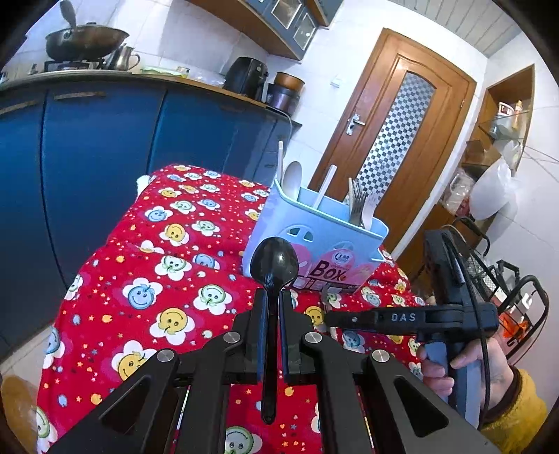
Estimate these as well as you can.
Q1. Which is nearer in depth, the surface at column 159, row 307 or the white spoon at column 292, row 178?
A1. surface at column 159, row 307

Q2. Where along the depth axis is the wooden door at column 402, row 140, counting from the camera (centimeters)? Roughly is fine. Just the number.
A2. 125

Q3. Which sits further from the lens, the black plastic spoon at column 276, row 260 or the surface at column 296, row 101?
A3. surface at column 296, row 101

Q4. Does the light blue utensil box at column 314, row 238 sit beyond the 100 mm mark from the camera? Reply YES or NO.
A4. YES.

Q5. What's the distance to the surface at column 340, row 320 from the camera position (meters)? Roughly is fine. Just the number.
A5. 0.21

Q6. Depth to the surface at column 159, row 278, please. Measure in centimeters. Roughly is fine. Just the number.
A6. 20

